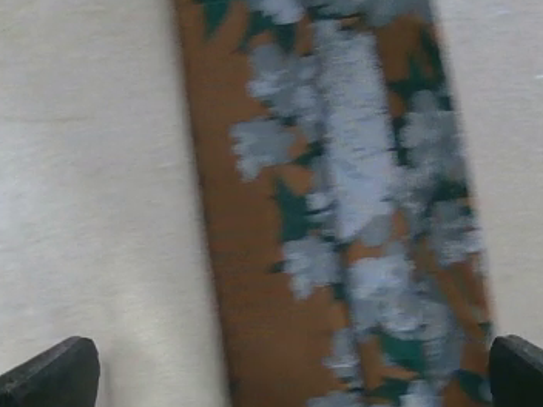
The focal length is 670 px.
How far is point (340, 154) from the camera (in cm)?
16.0
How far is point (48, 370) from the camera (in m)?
0.121
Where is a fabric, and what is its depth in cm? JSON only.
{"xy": [343, 238], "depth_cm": 16.0}
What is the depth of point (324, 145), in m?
0.158
